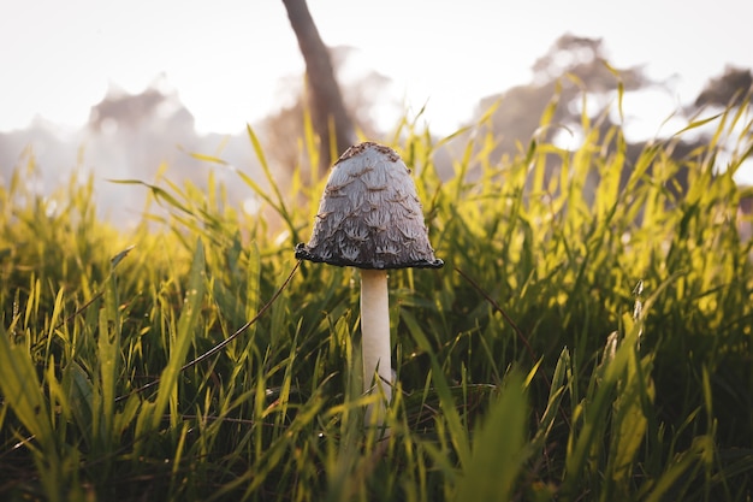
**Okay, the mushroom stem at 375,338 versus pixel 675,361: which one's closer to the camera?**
The closer one is the mushroom stem at 375,338.

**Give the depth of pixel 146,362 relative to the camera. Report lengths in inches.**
Maybe 13.5in.

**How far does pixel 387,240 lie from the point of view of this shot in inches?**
Looks like 11.9in.

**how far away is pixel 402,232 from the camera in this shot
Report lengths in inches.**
Somewhere near 12.1in.

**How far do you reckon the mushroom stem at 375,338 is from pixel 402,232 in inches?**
Around 2.0in.

